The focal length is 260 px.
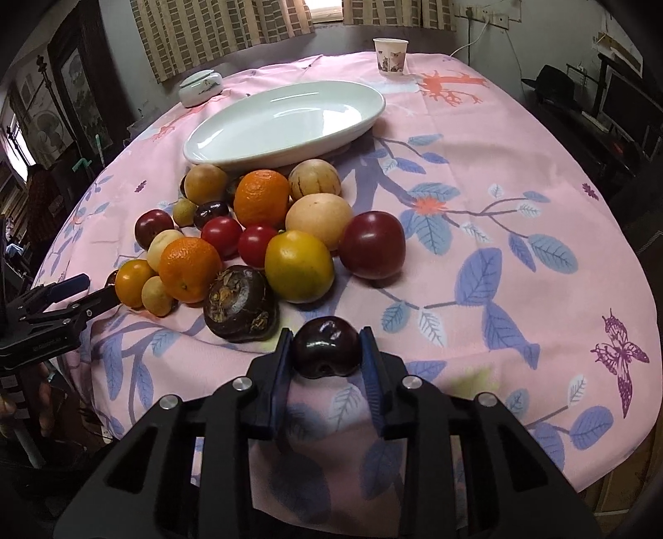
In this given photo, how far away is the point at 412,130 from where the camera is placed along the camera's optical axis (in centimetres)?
24.9

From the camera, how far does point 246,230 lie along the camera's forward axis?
16.3 cm

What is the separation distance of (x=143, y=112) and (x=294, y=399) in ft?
6.46

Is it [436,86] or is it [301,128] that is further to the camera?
[436,86]

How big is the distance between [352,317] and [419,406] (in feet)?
0.27

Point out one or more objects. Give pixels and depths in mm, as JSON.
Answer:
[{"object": "brown mangosteen", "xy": [240, 309], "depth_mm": 130}, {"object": "desk", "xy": [518, 174], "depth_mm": 183}, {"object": "dark plum", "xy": [325, 346], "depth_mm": 106}, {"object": "empty white oval plate", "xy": [286, 120], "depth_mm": 302}]

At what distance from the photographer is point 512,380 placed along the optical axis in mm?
93

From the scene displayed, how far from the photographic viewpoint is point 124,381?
108mm

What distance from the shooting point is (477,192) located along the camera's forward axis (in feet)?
0.58

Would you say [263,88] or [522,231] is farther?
[263,88]

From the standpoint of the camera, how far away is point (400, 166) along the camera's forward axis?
217 mm

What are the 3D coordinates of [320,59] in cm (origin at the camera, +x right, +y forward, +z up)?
(-2.2, 54.7, 60.7)

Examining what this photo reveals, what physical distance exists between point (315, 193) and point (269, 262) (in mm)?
61

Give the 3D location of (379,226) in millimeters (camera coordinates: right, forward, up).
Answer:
(28, 136, 25)

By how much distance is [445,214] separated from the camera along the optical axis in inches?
6.72

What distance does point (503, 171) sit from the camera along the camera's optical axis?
189 mm

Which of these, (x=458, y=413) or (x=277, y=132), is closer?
(x=458, y=413)

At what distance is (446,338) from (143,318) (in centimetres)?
20.0
